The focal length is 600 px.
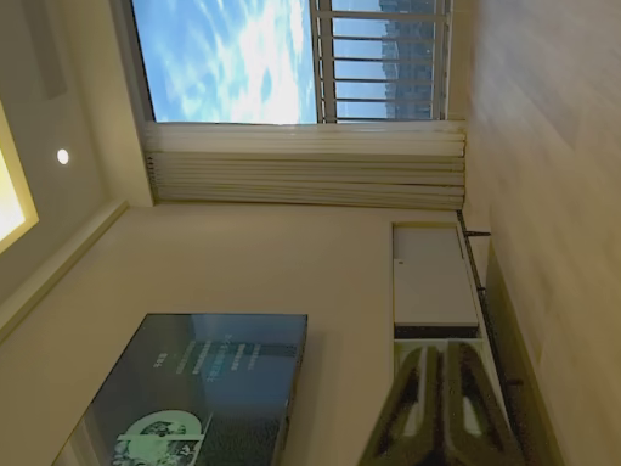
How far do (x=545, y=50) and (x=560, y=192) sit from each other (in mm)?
535

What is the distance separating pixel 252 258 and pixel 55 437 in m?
1.53

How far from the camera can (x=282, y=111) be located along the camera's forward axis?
465.4cm

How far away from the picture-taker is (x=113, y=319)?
10.759ft

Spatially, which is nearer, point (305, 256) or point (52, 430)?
point (52, 430)

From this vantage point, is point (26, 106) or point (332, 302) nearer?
point (332, 302)

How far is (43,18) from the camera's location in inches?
164.94

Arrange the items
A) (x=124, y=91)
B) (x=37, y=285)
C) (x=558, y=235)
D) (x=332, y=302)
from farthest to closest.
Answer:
(x=124, y=91) → (x=37, y=285) → (x=332, y=302) → (x=558, y=235)

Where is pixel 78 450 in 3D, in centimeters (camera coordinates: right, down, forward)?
(-79.1, 76.3, 227.1)

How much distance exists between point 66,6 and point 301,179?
1812 mm

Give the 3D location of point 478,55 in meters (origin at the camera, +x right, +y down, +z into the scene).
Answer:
(0.986, -1.048, 3.522)

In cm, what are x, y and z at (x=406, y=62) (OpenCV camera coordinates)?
(67.9, -119.2, 429.0)

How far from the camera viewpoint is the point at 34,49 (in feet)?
13.43

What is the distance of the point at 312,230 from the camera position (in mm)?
4083

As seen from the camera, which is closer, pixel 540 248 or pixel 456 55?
pixel 540 248

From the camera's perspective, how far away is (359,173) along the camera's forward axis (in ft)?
14.00

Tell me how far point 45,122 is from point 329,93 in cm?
180.3

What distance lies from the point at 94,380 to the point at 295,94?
2.54 metres

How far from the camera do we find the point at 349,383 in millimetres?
2562

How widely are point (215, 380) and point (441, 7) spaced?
2.87 meters

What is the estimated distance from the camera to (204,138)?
453.9cm

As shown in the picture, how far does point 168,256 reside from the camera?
391.6cm

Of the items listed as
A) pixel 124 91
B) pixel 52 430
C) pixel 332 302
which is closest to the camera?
pixel 52 430
